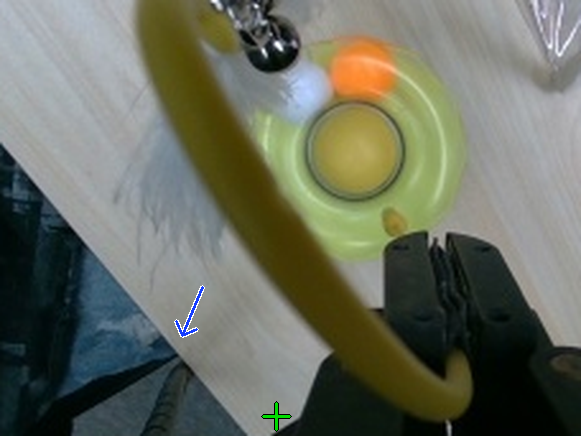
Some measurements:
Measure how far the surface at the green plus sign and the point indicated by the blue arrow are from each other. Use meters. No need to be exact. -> 0.07m
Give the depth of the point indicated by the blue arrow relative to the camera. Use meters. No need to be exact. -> 0.31m
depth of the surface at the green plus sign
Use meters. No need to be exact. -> 0.32m
